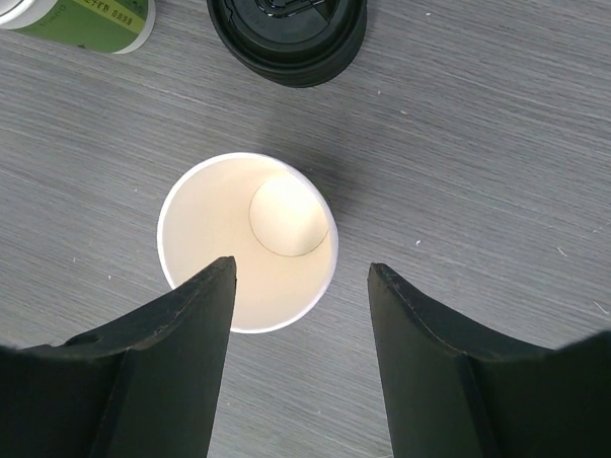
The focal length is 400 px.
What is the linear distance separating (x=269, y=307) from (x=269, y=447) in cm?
18.6

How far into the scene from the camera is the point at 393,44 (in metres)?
0.263

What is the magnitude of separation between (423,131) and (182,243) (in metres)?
0.174

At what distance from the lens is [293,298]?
0.696 feet

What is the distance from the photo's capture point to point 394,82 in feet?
0.877

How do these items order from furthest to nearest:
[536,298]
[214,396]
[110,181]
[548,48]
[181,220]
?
[110,181] > [536,298] > [548,48] > [181,220] > [214,396]

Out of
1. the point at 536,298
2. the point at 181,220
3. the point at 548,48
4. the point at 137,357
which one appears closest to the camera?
the point at 137,357

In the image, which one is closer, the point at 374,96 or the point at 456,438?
the point at 456,438

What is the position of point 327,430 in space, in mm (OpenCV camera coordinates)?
(18, 161, 319)

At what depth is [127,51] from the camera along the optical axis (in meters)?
0.288

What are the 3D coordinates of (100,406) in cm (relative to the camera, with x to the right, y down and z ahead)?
(-2.9, 2.6, 5.7)

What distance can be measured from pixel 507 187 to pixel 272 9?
7.38 inches

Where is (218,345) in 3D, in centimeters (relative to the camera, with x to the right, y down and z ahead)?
(-2.6, 3.5, 12.1)

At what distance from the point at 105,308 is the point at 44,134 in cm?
15.1

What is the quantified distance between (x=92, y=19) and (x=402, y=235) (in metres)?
0.239

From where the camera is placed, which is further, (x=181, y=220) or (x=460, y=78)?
(x=460, y=78)

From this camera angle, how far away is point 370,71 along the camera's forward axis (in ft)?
0.882

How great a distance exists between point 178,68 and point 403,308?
0.874ft

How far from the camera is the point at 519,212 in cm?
26.7

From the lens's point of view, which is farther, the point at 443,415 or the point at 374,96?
the point at 374,96

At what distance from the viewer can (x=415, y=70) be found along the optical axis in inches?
10.39

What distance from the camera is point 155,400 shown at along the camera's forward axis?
0.236ft

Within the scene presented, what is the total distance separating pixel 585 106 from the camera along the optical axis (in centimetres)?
25.0
